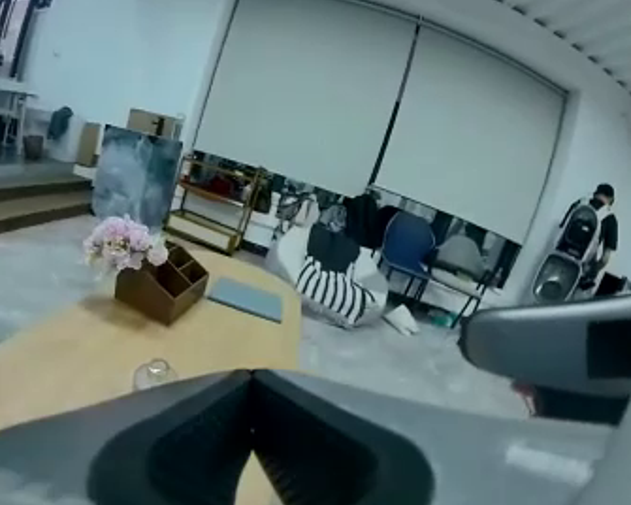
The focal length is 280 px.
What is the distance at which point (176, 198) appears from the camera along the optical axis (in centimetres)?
223.8

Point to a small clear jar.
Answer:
(151, 379)

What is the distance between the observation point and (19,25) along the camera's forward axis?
1740mm

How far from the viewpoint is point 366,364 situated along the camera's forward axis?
5.075 ft

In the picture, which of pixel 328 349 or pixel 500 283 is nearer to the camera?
pixel 328 349

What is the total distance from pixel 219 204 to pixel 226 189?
0.510ft

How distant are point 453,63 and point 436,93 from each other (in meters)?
0.334

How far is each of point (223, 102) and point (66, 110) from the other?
1.536m

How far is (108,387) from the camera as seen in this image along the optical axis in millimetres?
358

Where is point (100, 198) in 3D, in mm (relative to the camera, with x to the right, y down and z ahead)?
(-1637, -398, 1758)

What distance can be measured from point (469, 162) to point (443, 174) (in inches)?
10.77

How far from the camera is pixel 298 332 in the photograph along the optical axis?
0.766 m

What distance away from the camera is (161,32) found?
5.951ft

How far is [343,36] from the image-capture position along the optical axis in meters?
2.080

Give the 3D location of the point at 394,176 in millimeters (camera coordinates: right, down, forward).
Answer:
(697, -644, 2452)

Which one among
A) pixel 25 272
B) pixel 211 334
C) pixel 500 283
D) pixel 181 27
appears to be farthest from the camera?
pixel 500 283

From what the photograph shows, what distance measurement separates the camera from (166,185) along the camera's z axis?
2.033 m

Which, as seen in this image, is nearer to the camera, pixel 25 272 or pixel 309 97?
pixel 25 272
